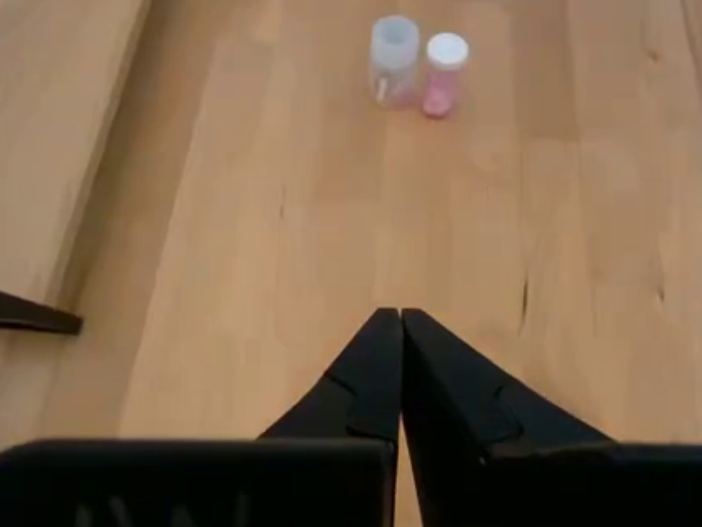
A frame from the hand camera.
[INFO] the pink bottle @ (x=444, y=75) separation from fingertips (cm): 28.0
